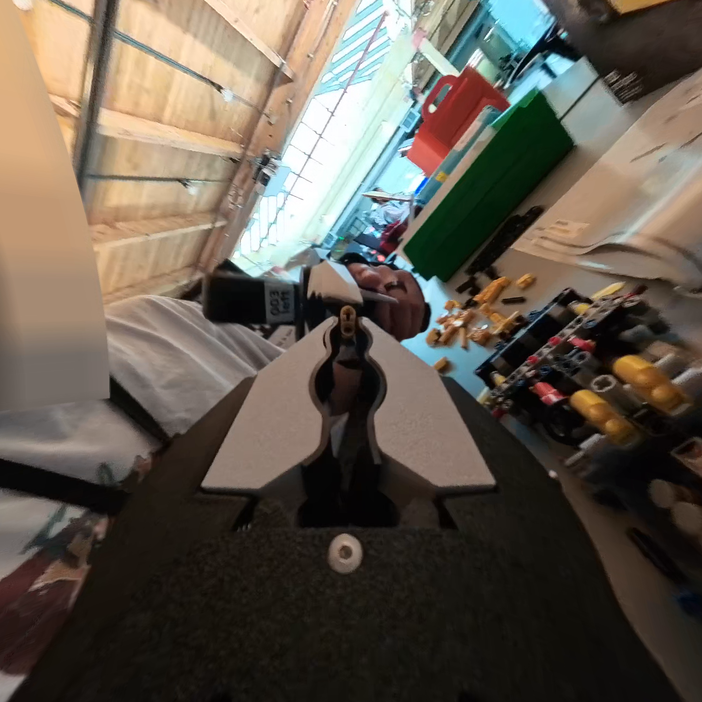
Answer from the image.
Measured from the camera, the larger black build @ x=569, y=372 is 14.5 centimeters away.
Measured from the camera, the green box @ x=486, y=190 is 46.4 centimeters away.
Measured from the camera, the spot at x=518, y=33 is 405.0 centimeters away.
